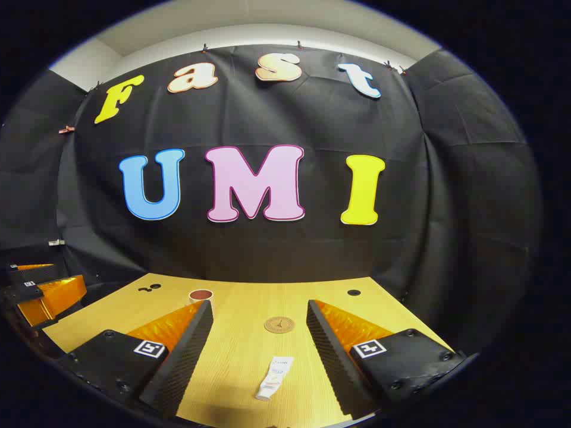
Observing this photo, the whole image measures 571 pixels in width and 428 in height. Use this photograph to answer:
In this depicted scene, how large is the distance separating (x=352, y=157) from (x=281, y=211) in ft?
1.24

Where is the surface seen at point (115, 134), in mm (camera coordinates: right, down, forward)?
(-777, -449, 547)

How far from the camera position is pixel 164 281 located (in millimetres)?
725

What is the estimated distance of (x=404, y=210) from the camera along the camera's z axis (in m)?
0.75

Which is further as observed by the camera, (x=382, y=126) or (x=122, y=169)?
(x=382, y=126)

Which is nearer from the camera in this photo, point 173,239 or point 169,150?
point 169,150

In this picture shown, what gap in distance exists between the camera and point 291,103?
65.8cm

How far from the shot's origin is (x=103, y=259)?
0.61 m

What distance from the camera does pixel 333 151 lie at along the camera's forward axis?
69.9cm

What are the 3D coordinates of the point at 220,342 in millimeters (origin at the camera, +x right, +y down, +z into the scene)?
(-163, 398, 388)

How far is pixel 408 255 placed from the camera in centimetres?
75.6

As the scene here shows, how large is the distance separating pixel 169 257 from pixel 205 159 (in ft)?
1.70

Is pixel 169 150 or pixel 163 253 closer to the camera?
pixel 169 150

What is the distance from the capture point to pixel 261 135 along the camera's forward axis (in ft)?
2.19

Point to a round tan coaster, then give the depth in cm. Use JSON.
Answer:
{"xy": [279, 324], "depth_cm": 50.4}

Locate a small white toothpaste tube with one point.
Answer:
(276,368)

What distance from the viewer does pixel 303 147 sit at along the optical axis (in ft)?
2.26

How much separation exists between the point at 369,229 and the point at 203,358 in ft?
2.58

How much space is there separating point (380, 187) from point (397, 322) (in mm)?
582
